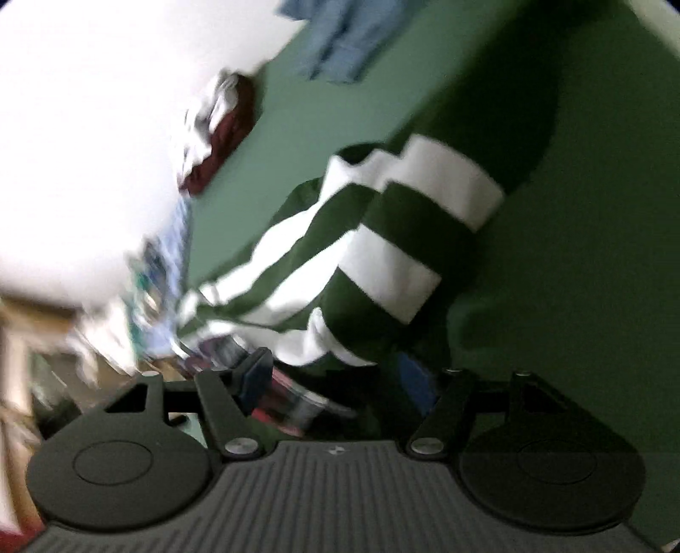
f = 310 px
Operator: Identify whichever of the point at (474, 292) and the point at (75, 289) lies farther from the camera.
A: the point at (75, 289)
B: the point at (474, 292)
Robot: A
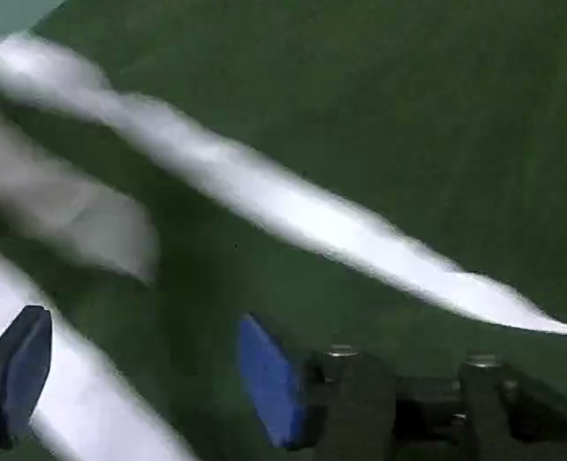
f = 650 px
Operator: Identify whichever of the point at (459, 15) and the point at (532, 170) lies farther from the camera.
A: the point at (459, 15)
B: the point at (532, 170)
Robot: A
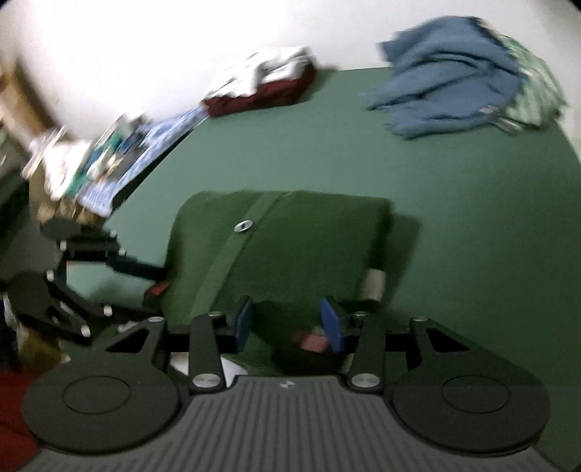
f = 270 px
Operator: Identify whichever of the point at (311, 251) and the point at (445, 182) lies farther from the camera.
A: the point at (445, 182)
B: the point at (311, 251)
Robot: A
